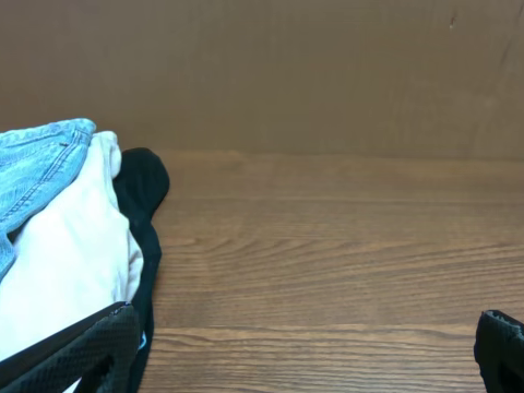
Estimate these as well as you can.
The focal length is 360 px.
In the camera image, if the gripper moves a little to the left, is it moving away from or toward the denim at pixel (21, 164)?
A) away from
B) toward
B
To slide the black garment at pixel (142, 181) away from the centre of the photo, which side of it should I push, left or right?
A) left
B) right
B
